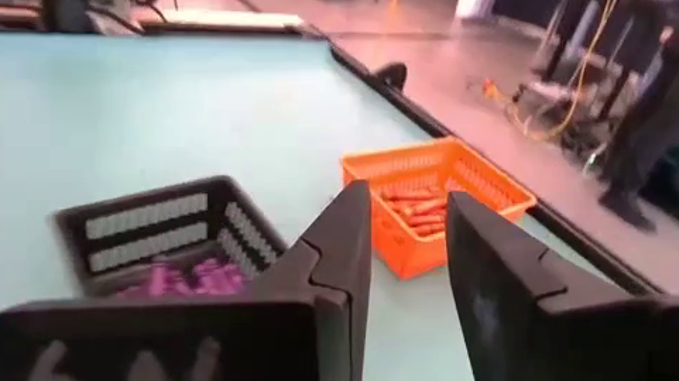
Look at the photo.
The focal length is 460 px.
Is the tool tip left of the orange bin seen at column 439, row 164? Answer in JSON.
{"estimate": true}
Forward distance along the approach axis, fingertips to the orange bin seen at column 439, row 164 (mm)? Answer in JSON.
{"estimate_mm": 343}
